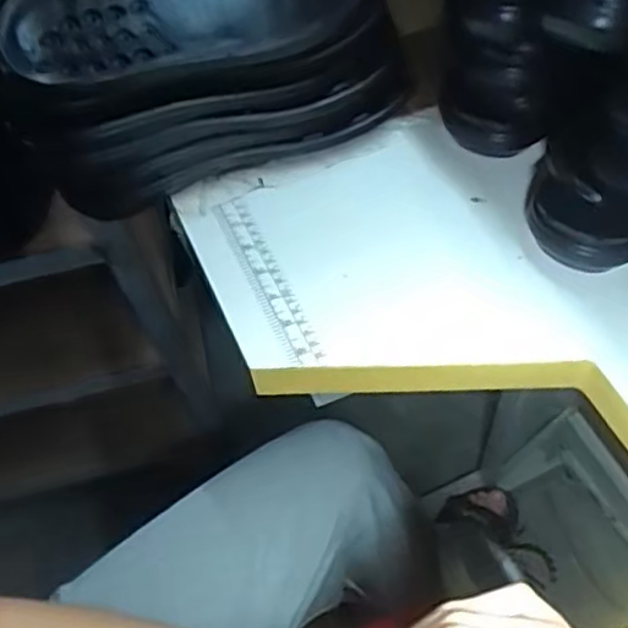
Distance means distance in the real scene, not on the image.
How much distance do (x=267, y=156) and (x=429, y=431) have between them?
2.761 ft

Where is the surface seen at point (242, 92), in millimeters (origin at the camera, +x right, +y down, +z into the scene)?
(-52, -163, 551)

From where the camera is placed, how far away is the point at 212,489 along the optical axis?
640 millimetres

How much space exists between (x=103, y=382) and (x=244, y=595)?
47.6 cm

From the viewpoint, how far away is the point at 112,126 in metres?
0.533

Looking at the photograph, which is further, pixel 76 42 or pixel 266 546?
pixel 266 546

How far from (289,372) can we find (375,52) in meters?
0.260

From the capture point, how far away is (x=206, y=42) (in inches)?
20.77

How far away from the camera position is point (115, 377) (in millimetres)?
992

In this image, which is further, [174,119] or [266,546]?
[266,546]

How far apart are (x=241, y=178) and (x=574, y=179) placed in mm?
261

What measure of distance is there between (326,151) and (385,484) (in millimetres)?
353

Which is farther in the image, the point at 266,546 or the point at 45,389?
the point at 45,389

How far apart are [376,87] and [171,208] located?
189 millimetres

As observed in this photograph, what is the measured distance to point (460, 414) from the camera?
131.6 centimetres

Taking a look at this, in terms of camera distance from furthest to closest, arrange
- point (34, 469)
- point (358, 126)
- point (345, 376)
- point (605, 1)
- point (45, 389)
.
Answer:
point (34, 469) → point (45, 389) → point (358, 126) → point (345, 376) → point (605, 1)

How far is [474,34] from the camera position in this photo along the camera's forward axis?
52.4 cm

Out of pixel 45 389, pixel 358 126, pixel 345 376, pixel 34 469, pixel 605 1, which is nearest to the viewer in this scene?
pixel 605 1

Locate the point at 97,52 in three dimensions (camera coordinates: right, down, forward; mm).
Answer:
(-150, -182, 527)

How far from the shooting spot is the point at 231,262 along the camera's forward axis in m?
0.570

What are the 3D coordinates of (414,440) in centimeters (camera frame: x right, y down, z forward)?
(18.5, 23.2, 134.3)

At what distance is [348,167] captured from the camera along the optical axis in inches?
24.32

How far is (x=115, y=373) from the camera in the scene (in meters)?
0.992
